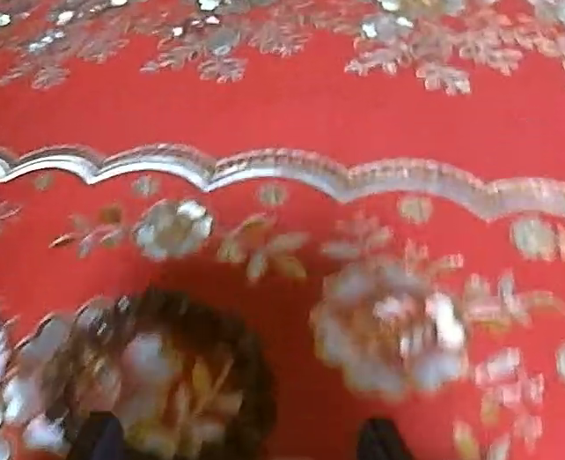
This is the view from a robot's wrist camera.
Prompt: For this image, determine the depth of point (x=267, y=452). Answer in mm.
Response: 141

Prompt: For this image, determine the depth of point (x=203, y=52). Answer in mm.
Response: 264

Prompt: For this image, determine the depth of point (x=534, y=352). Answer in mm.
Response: 148

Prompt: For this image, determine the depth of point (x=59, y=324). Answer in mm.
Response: 176

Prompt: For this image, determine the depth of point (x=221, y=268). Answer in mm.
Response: 181

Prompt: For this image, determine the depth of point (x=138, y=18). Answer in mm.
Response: 300

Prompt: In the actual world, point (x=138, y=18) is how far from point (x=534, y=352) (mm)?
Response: 275

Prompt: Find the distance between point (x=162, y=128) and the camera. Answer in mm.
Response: 231

